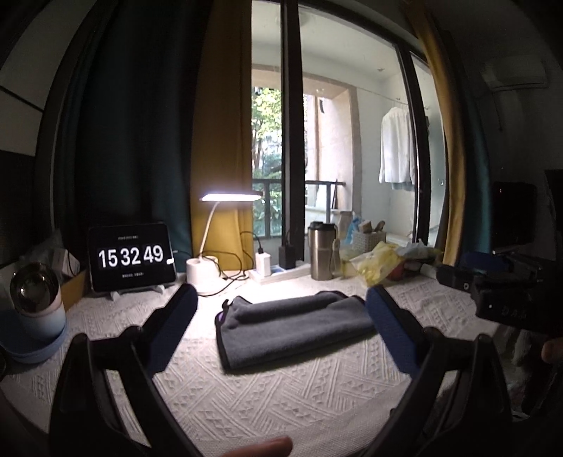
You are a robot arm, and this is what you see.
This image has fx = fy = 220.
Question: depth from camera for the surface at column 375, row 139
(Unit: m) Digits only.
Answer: 2.31

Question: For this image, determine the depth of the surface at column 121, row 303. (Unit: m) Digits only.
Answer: 0.39

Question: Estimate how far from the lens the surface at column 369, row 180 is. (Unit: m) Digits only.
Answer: 2.41

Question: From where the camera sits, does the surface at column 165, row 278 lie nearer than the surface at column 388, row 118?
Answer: yep

